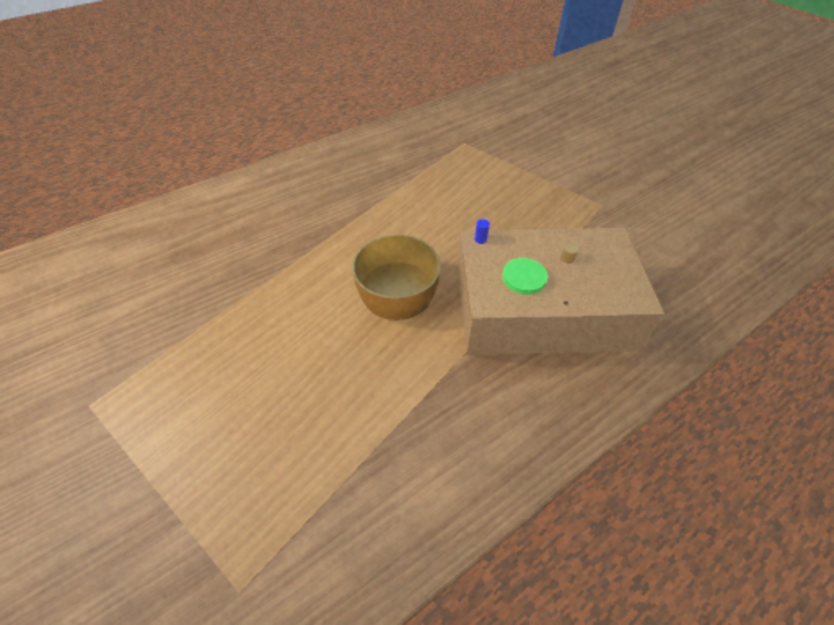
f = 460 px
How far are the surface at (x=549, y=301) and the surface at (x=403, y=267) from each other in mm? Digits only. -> 201
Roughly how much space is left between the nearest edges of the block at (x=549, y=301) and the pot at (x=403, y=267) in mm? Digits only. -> 26
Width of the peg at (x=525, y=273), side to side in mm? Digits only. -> 48
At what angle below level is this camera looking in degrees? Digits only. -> 51
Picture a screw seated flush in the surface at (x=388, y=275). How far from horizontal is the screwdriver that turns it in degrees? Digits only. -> 90
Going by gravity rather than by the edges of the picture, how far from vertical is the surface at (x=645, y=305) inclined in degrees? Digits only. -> 89
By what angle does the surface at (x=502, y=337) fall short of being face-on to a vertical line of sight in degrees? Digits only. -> 90
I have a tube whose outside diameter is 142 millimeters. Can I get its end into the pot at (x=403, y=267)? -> no
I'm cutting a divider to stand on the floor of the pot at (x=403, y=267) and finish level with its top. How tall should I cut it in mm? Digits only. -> 42
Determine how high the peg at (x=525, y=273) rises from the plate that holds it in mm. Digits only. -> 8
